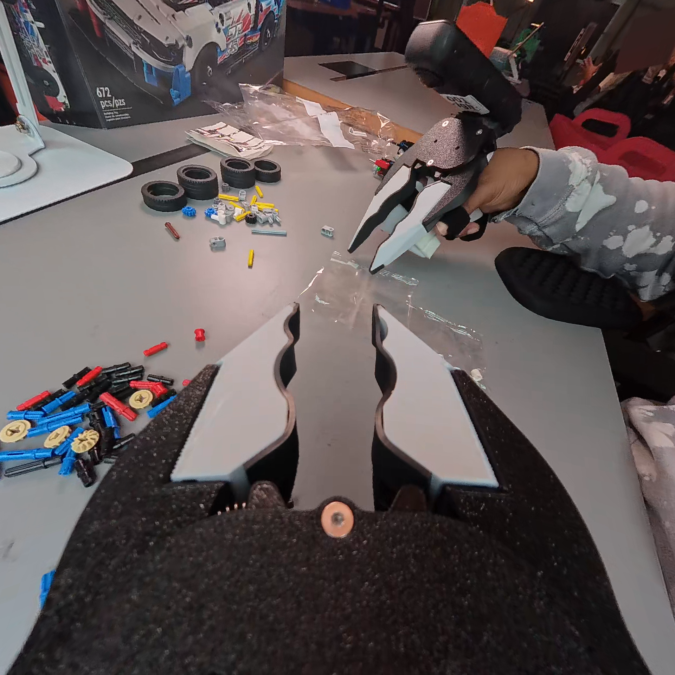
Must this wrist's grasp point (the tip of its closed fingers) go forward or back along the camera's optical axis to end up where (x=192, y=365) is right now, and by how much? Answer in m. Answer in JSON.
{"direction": "forward", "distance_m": 0.057}

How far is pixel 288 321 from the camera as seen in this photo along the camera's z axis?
0.119 m

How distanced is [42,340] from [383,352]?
0.794 ft

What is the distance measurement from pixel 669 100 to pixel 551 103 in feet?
5.569

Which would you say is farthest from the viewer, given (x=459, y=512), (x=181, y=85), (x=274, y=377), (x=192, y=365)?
(x=181, y=85)

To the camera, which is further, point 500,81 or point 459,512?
point 500,81

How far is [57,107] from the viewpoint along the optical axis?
0.367m

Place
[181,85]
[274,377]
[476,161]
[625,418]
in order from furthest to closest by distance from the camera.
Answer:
[181,85], [625,418], [476,161], [274,377]

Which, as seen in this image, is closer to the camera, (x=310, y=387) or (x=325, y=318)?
(x=310, y=387)

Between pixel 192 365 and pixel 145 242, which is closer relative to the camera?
pixel 192 365

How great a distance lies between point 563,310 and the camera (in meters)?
0.328

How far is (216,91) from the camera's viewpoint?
0.491 metres

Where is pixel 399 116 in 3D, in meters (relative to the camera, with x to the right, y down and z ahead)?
(0.140, -0.497, 0.636)

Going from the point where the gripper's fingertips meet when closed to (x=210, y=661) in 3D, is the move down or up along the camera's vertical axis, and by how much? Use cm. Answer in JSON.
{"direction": "down", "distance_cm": 5.7}

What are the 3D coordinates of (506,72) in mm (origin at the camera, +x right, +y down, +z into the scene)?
(1310, -2054, 2196)

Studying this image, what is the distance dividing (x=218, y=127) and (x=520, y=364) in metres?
0.550

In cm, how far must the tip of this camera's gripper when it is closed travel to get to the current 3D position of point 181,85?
53.6

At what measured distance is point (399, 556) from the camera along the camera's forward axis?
47 millimetres

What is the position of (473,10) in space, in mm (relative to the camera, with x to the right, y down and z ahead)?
(907, -2182, 1891)

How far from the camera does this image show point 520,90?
6.611ft

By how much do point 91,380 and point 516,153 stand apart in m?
0.413

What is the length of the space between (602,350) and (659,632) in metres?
0.247

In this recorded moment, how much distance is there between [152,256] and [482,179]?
1.073 feet

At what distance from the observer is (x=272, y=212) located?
34.3cm

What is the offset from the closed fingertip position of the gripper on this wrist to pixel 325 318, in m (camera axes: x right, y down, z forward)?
(-0.011, -0.003, 0.112)

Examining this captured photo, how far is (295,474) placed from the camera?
177mm

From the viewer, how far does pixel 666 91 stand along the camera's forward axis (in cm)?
277.5
